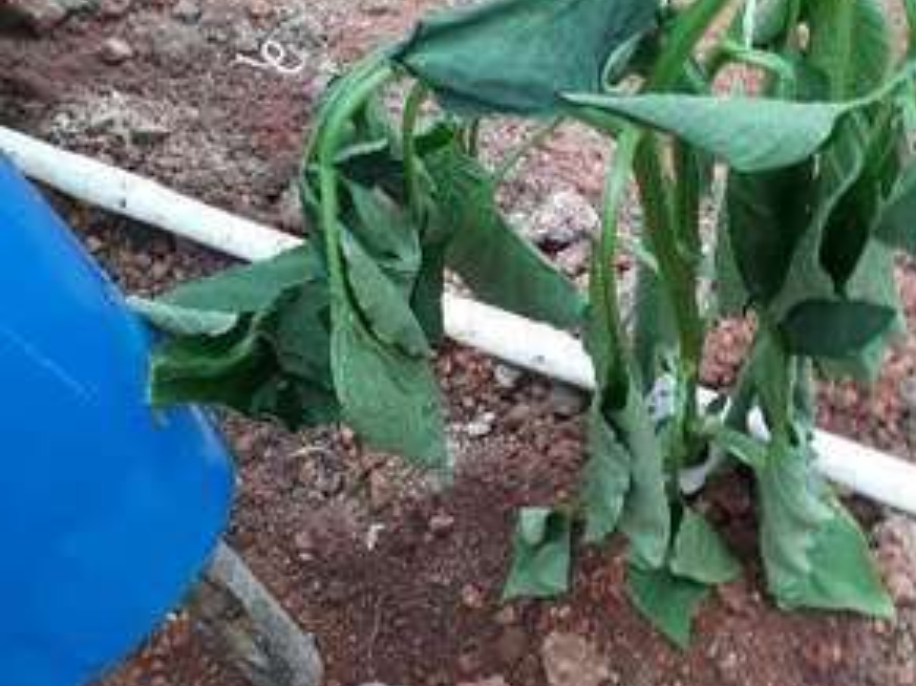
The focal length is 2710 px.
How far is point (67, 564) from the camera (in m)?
0.963
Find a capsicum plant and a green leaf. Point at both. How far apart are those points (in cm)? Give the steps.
Capsicum plant: at (697, 212), depth ~ 102.9 cm
Green leaf: at (728, 124), depth ~ 86.8 cm
Difference in the image plane ~ 2.6 cm
Depth difference = 102.9 - 86.8 = 16.1 cm
Straight-line distance = sqrt(difference in the image plane**2 + depth difference**2) = sqrt(2.6**2 + 16.1**2) = 16.3 cm
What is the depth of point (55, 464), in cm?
94.2
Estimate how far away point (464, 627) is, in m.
1.248
